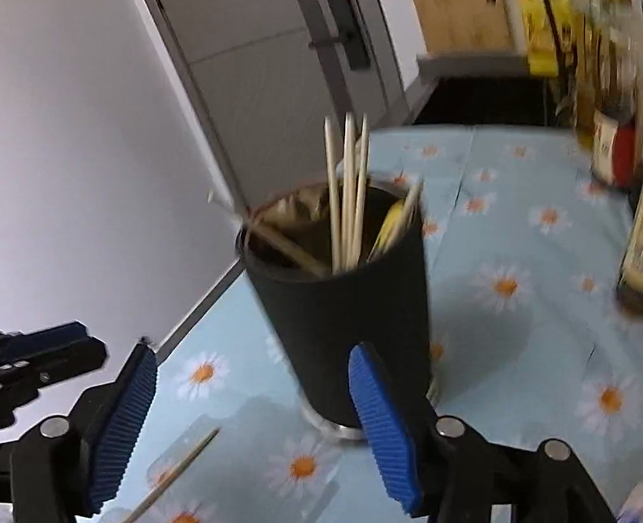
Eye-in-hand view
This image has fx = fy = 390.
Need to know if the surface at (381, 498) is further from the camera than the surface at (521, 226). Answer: no
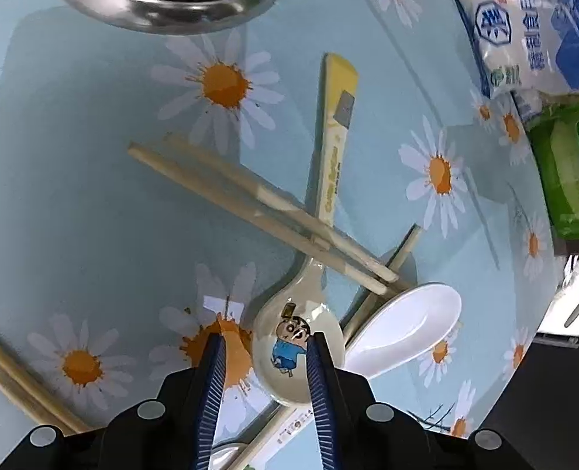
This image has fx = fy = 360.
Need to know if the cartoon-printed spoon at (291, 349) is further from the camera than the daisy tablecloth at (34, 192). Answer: yes
